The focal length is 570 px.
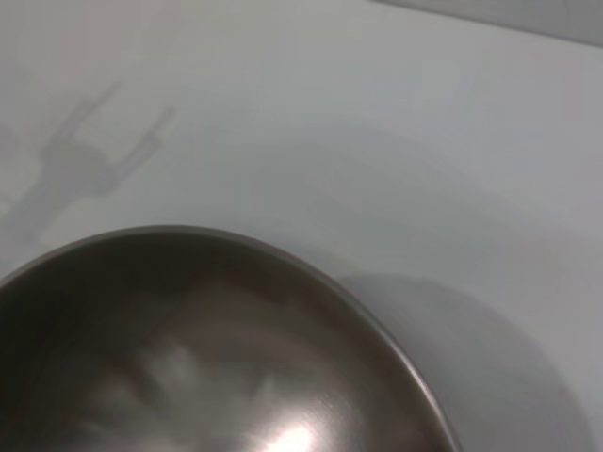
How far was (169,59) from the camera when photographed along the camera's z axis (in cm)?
40.9

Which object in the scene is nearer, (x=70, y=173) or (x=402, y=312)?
(x=402, y=312)

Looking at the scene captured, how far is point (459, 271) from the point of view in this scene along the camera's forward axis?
0.30m

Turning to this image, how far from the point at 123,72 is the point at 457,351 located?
0.30 metres

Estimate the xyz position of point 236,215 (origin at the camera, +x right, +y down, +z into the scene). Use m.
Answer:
(-0.043, -0.007, 0.347)

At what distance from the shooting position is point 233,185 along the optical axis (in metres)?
0.36

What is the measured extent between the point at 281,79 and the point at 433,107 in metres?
0.10

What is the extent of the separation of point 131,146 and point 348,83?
15.1cm

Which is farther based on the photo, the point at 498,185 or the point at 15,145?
the point at 15,145

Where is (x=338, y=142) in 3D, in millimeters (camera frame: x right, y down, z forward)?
(19, -52, 350)

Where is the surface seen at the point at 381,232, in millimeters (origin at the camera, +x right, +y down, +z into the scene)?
(41, 3, 322)

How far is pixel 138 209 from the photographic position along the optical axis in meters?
0.36

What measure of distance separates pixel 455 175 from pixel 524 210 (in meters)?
0.04

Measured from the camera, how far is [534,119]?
0.33 m

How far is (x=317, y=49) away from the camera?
0.38 meters

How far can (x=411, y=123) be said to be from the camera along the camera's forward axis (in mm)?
343

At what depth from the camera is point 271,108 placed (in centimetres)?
37.1

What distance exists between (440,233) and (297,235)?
3.20 inches

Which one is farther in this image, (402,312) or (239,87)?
(239,87)

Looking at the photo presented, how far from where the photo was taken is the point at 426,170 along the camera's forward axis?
1.081 feet

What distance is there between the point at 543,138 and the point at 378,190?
0.312 feet
